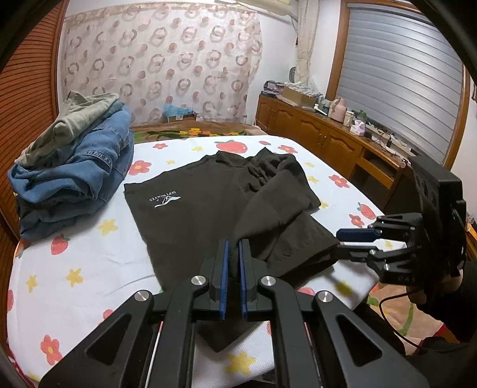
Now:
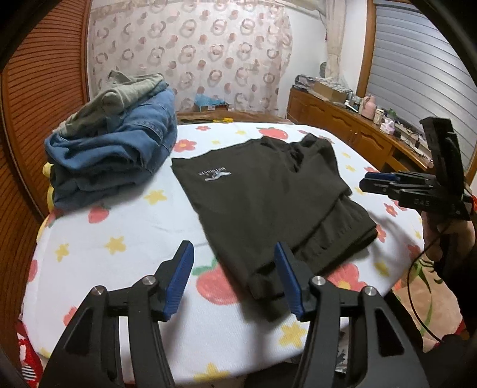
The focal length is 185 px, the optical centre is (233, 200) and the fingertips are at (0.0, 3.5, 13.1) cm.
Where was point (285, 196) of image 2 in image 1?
[235, 223]
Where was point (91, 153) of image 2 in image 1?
[46, 186]
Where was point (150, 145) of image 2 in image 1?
[98, 175]
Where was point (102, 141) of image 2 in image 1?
[55, 174]
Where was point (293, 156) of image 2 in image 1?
[250, 172]
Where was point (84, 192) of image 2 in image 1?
[45, 223]
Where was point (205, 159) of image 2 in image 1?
[157, 182]
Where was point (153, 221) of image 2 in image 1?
[105, 253]
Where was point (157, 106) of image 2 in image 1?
[107, 132]
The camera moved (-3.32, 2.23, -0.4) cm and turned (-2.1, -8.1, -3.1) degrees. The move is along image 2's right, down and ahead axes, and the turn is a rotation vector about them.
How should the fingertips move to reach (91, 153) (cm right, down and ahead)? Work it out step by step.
In image 1: (46, 186)
Lens distortion: too large to triangulate
Estimated depth ≈ 16.8 cm
Right of the camera ≈ -17.1 cm
Down from the camera ≈ -5.6 cm
Offset = (right, down, depth) - fingertips = (-17.1, -5.6, 16.8) - (0.0, 3.5, 13.1) = (-17.1, -9.1, 3.7) cm
Would closing now pinch that exact spot? no
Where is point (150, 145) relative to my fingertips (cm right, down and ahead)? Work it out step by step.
In image 1: (98, 175)
Lens distortion: large, but it mostly cancels out here
Without the rotation = (98, 175) rotated by (2.1, 8.1, 3.1) degrees = (135, 164)
Parallax in y = 164 - 145 = 19 px
Pixels from centre = 164 - 200 = -36 px
Depth = (focal length × move down - pixels from centre × move ahead) / parallax = (185 × 2.23 - (-36) × (-0.4)) / 19 = (412.55 - 14.4) / 19 = 398.15 / 19 = 21.0 cm
Right of the camera ≈ -10.6 cm
Down from the camera ≈ -7.0 cm
Offset = (right, down, depth) - fingertips = (-10.6, -7.0, 21.0) - (0.0, 3.5, 13.1) = (-10.6, -10.5, 7.9) cm
Would closing now pinch that exact spot? no
